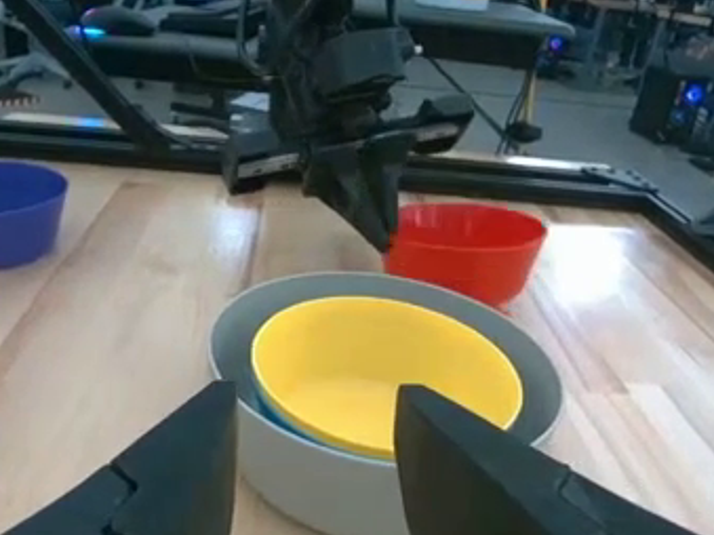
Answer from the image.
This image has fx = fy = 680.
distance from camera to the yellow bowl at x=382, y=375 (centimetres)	36
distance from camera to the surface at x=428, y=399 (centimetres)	10
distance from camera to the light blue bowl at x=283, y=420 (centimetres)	27
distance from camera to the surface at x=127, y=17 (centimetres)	101
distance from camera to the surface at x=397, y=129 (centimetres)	49
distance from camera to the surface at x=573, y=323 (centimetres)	49
